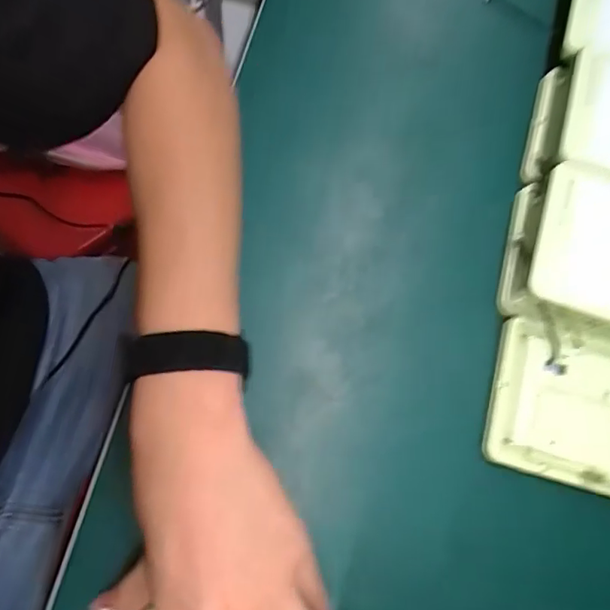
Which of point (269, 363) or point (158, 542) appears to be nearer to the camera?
point (158, 542)

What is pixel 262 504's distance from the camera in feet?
0.888

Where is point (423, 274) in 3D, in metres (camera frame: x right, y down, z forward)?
(0.083, -0.022, 0.378)

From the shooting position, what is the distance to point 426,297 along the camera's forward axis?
0.374 m

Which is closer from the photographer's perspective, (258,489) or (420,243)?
(258,489)

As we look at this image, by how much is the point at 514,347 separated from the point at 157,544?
0.256 meters

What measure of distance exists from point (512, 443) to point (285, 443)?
0.483 ft

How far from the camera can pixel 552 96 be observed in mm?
415

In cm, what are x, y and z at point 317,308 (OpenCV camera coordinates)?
(0.8, 0.2, 37.3)

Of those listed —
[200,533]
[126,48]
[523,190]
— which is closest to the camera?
[200,533]

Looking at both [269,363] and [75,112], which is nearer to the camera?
[75,112]

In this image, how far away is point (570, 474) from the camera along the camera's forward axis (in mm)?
355

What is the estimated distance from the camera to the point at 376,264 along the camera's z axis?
37.7 cm

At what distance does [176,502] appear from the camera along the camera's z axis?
25.6 centimetres

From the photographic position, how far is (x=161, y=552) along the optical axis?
10.14 inches

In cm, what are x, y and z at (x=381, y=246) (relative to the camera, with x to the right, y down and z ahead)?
(5.4, -4.2, 38.0)

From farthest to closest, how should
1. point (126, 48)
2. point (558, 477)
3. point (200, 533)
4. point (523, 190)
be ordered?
point (523, 190) > point (558, 477) > point (126, 48) > point (200, 533)

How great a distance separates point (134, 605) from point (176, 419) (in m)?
0.127

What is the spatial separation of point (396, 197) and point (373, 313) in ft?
0.300

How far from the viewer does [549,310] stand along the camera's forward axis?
37.0 centimetres

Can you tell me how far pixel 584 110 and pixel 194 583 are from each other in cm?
40.0

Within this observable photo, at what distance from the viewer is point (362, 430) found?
1.185 ft

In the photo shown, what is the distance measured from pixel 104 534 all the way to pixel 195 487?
0.104m
